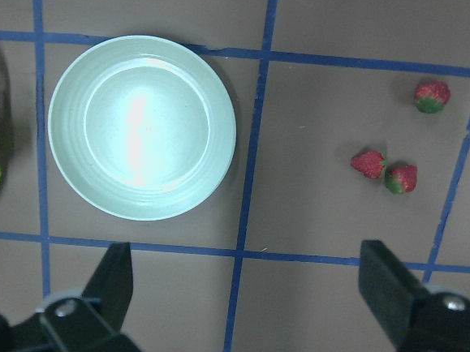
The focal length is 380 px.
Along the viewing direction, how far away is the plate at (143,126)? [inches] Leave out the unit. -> 16.3
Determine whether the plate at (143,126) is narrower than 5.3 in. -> No.
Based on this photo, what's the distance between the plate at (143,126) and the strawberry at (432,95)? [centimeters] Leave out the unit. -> 30.2
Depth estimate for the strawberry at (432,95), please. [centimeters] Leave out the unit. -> 38.5
